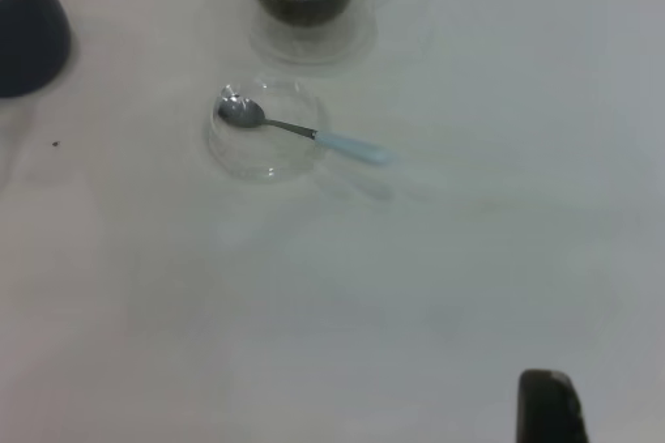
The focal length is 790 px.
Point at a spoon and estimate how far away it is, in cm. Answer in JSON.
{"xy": [242, 113], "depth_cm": 57.1}
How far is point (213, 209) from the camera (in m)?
0.534
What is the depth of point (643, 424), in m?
0.468
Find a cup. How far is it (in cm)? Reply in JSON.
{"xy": [308, 28], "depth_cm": 58.1}
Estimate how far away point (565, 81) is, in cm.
60.5
